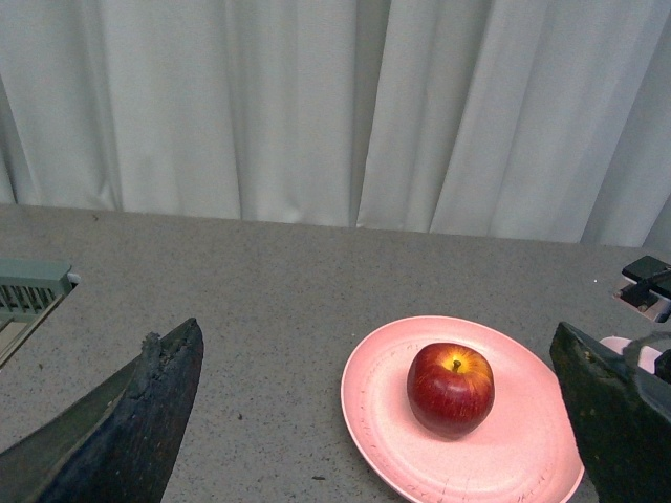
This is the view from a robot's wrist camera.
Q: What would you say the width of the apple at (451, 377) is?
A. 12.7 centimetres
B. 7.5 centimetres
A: B
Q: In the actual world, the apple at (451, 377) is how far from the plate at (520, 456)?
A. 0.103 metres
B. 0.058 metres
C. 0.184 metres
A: A
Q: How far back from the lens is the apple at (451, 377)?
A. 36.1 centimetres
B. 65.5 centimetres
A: A
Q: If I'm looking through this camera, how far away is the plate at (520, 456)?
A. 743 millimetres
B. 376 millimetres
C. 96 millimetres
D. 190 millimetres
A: B
